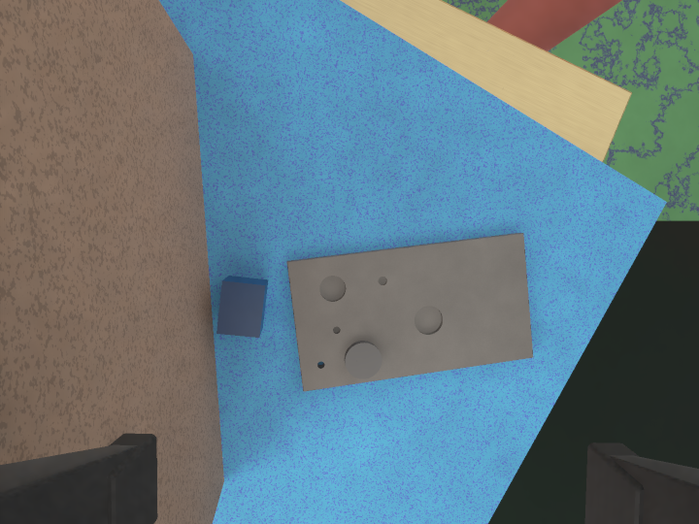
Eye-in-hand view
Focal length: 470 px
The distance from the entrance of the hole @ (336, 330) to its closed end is 0.4 centimeters.
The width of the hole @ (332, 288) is 1.9 centimeters.
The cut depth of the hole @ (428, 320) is 0.4 centimeters.
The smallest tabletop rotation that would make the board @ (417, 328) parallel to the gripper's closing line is 7 deg.
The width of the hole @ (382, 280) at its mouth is 0.7 centimeters.
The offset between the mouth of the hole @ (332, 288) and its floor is 0.5 centimeters.
